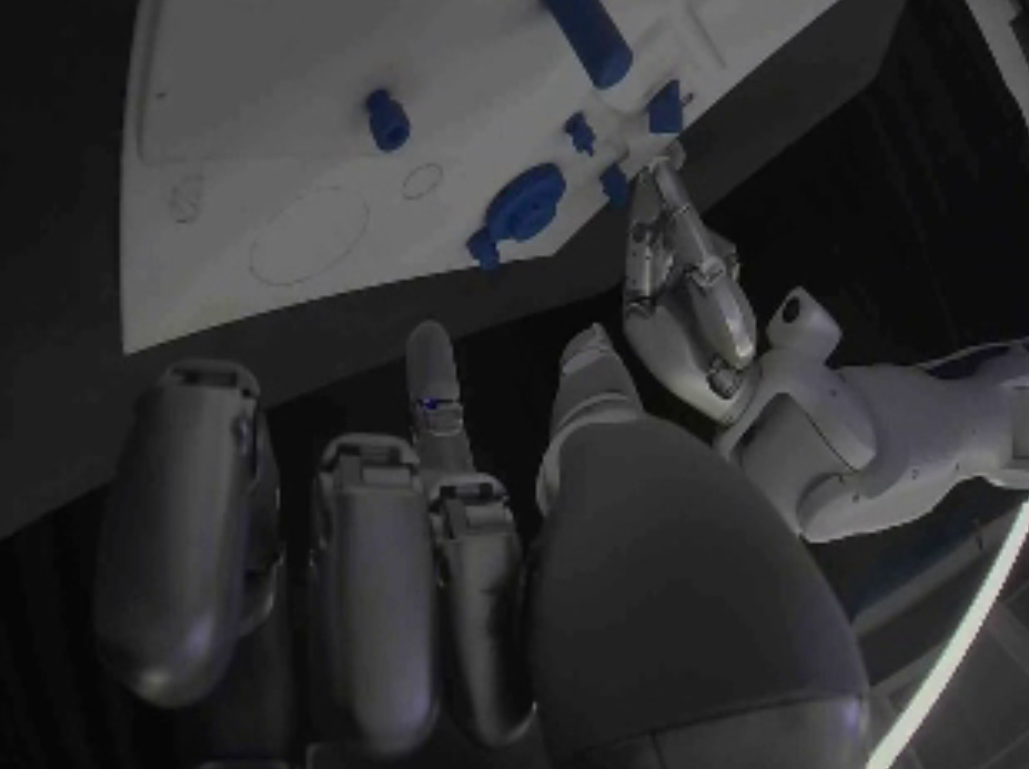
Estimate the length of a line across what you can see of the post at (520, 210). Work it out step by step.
Actual size ≈ 7.4 cm
Edge pixels: (471, 248), (561, 180)
Size in the image = √((561 - 471)² + (248 - 180)²) = 113 px
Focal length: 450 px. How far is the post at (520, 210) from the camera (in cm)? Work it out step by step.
Depth = focal length × actual size / size in the image = 450 × 7.4 / 113 = 29.5 cm
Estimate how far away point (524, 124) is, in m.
0.224
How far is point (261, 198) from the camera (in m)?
0.152
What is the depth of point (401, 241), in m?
0.254
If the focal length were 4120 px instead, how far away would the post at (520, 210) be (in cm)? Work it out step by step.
Depth = focal length × actual size / size in the image = 4120 × 7.4 / 113 = 269.8 cm
